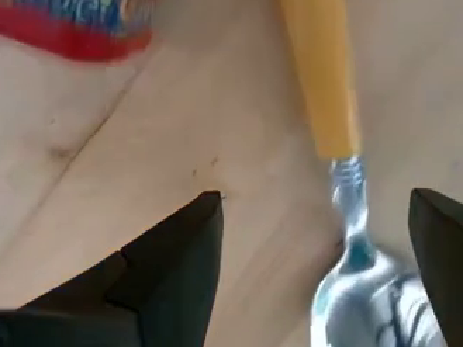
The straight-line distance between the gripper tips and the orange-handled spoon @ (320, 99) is 34mm.
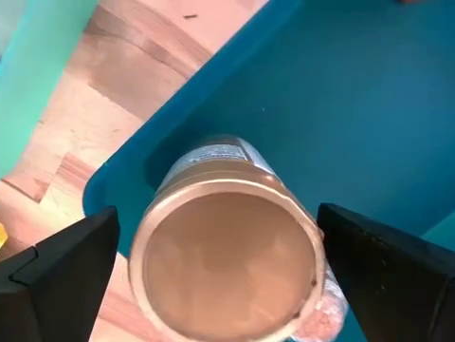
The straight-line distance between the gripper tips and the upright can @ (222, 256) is 21mm.
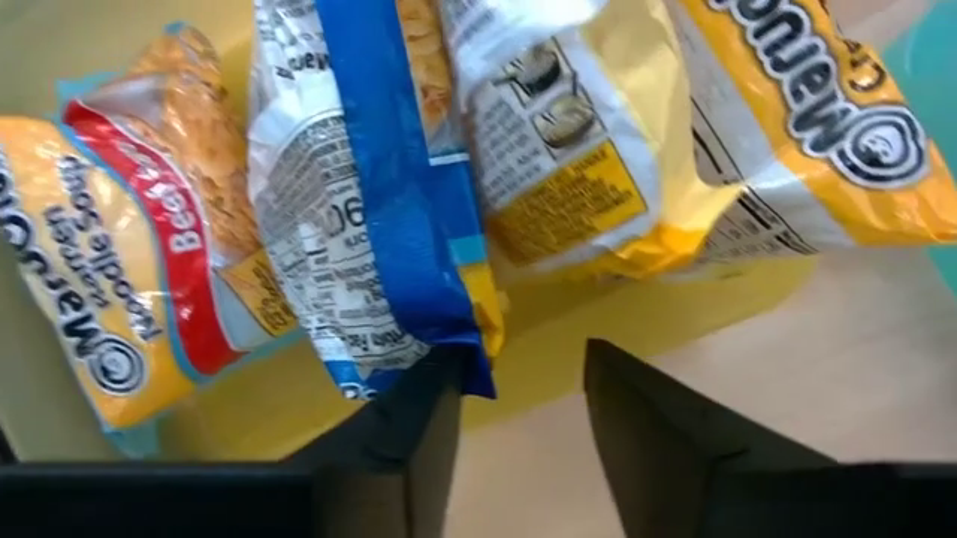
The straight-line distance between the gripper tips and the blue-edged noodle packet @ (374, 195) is 49mm.
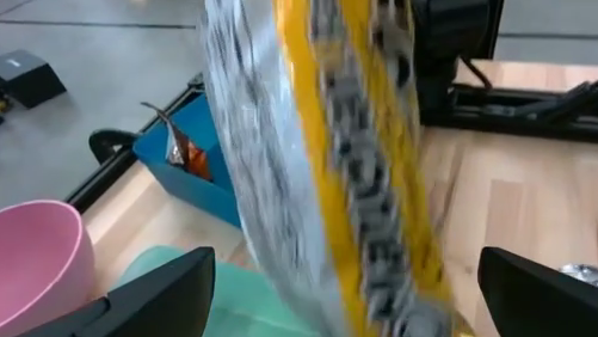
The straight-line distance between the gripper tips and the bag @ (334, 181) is 48mm.
